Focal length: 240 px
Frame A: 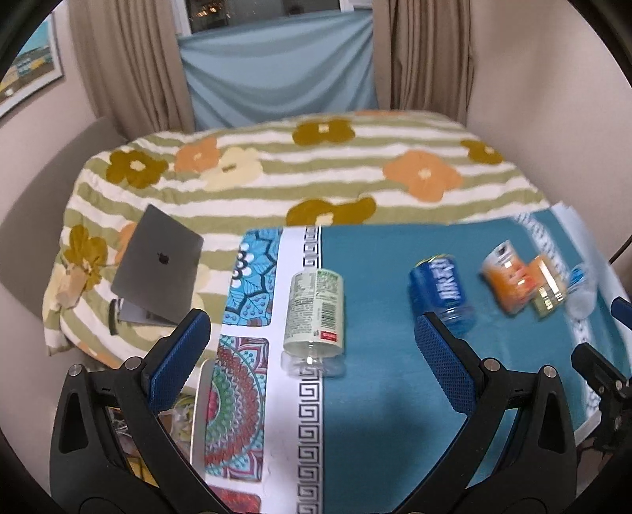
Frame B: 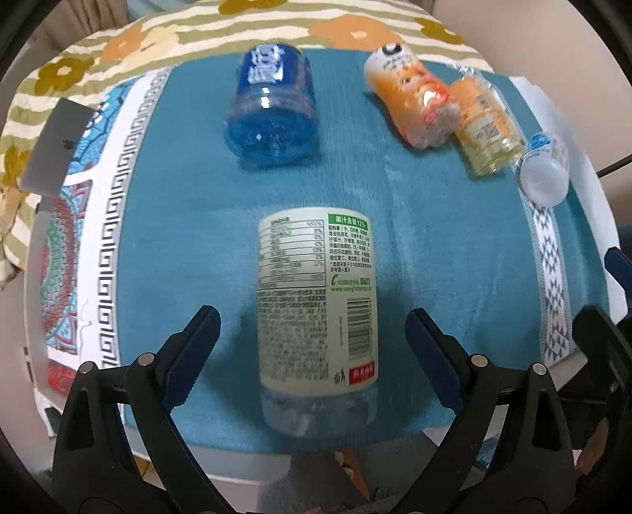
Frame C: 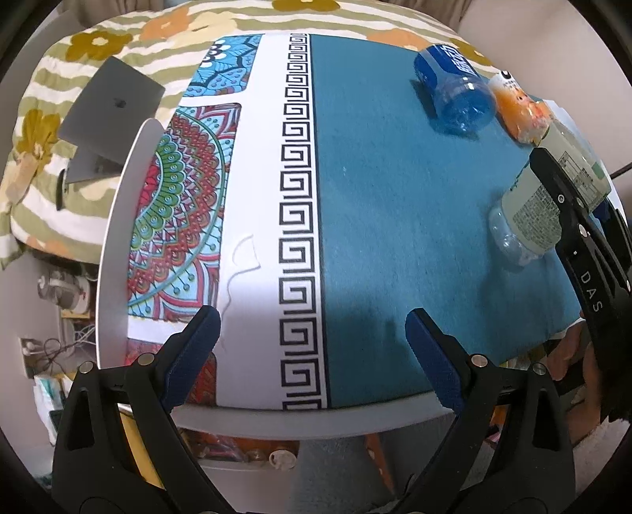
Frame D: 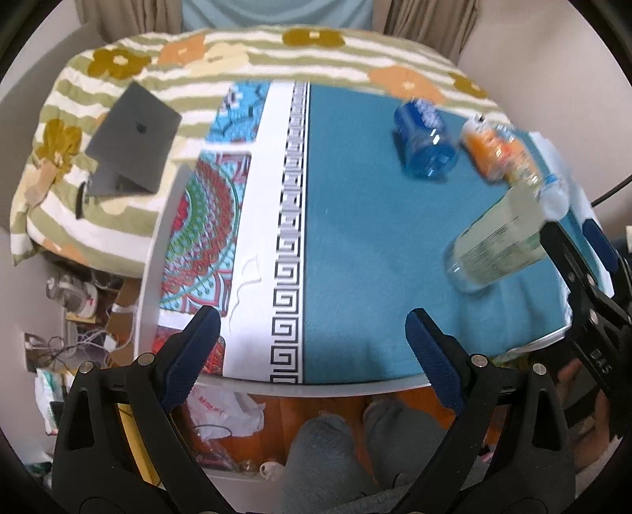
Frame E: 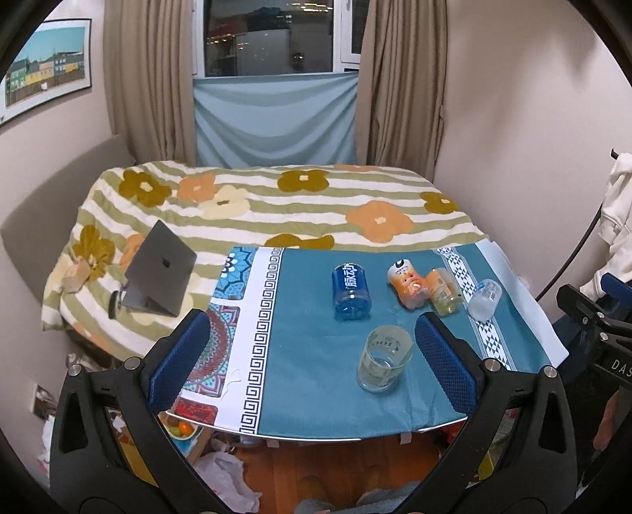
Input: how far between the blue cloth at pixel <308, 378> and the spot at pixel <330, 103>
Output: ~155.9cm
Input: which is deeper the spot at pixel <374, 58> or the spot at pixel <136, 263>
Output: The spot at pixel <374, 58>
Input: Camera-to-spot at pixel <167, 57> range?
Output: ~90.8cm
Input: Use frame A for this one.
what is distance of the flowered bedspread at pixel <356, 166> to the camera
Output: ~79.3cm
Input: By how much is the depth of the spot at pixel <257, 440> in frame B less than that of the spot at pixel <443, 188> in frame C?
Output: 4.7cm
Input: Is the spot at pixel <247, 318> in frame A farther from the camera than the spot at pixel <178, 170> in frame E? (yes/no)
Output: No
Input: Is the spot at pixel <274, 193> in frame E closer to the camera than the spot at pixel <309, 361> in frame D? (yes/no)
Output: No
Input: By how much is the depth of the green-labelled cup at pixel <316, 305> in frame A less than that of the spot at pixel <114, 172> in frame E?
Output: 65.9cm
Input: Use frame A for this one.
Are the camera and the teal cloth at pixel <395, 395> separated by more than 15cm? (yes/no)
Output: Yes
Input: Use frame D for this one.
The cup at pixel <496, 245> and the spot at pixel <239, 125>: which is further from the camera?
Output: The spot at pixel <239, 125>
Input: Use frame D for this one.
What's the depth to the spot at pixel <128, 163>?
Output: ~39.1cm
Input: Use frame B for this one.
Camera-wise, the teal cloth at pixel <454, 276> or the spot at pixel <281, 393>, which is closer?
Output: The spot at pixel <281, 393>
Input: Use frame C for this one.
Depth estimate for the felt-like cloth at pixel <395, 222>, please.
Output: ~16.2cm
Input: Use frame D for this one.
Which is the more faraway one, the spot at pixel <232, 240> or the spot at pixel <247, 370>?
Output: The spot at pixel <232, 240>
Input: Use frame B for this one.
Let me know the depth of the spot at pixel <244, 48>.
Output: ~47.1cm
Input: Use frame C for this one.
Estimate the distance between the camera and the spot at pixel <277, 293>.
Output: ~14.2cm
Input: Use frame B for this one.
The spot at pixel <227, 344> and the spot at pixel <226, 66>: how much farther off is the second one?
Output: ~6.8cm
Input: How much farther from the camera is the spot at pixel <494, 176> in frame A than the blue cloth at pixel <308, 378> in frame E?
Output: 35.1cm
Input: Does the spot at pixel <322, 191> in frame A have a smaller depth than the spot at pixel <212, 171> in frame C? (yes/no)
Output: No
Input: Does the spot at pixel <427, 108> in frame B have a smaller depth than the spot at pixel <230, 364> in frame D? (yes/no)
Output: Yes
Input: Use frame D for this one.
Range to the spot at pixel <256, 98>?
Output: ~30.5cm
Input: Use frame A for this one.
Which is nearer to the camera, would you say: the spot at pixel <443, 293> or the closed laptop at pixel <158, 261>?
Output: The spot at pixel <443, 293>
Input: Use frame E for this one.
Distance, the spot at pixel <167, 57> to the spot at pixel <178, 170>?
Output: ~73.8cm
